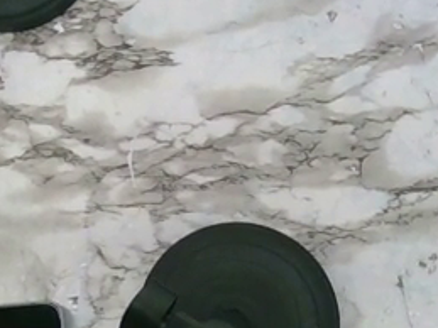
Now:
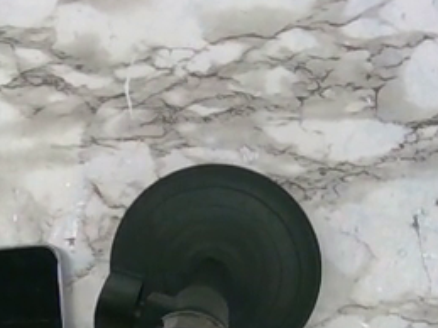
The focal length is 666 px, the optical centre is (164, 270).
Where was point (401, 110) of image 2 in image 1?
[384, 178]
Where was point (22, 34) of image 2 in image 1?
[36, 112]
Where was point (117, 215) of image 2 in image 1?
[118, 275]
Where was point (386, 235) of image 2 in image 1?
[372, 295]
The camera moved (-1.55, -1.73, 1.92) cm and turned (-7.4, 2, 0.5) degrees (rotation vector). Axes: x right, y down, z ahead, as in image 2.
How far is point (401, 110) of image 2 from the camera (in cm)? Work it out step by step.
Same point in image 1: (384, 178)
Lens distortion: small
Corrected for the turn = (384, 178) rotated by (7.4, -2, -0.5) degrees = (363, 88)
Parallax in x = 363 - 401 = -38 px
Pixels from centre = 363 - 164 = 199 px
Depth = (focal length × move right - pixels from centre × move ahead) / parallax = (666 × (-1.55) - 199 × 1.92) / (-38) = (-1032.3 - 382.08) / (-38) = -1414.38 / (-38) = 37.2 cm
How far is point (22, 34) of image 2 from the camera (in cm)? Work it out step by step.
Same point in image 1: (36, 112)
Lens distortion: small
Corrected for the turn = (36, 112) rotated by (7.4, -2, -0.5) degrees = (4, 17)
Parallax in x = 4 - 22 = -18 px
Pixels from centre = 4 - 164 = -160 px
Depth = (focal length × move right - pixels from centre × move ahead) / parallax = (666 × (-1.55) - (-160) × 1.92) / (-18) = (-1032.3 - (-307.2)) / (-18) = -725.1 / (-18) = 40.3 cm
